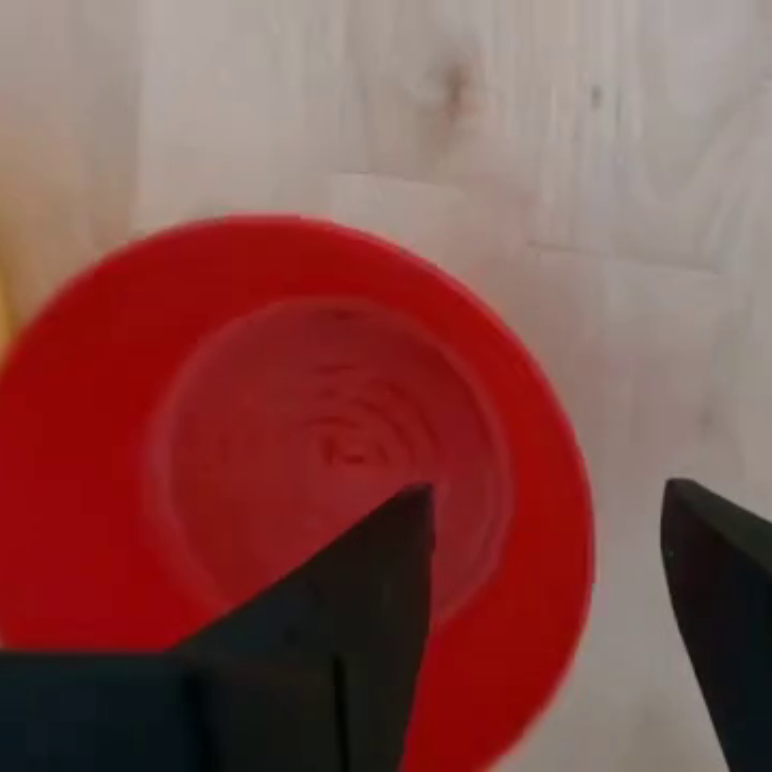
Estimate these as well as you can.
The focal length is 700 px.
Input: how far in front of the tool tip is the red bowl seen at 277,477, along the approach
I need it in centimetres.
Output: about 5.8 centimetres
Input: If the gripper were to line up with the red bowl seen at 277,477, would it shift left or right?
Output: left
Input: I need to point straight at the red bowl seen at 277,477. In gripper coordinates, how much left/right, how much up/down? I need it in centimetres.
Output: left 5.9 centimetres; down 2.5 centimetres
